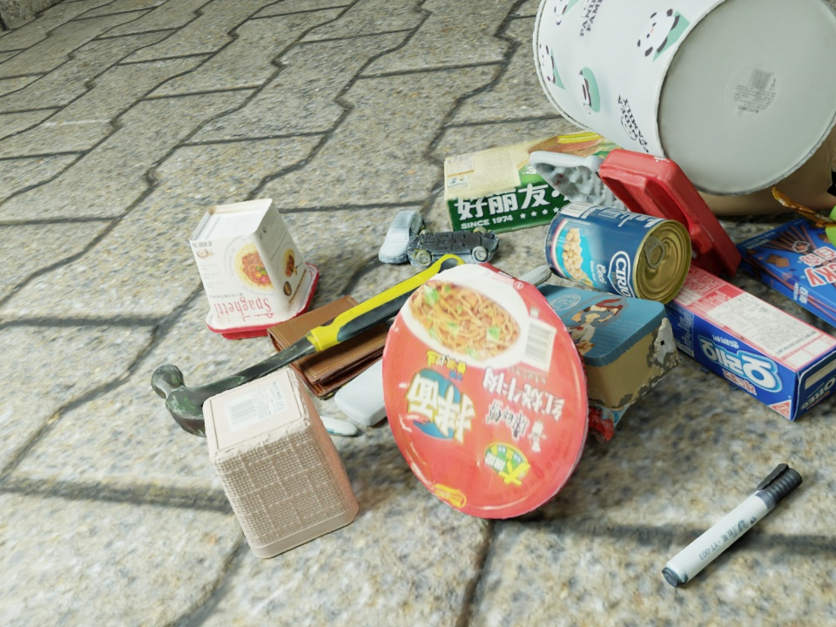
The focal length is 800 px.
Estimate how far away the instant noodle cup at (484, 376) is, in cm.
62.7
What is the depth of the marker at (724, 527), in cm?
56.0
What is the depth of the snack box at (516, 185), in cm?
97.4
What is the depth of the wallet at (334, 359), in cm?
82.0
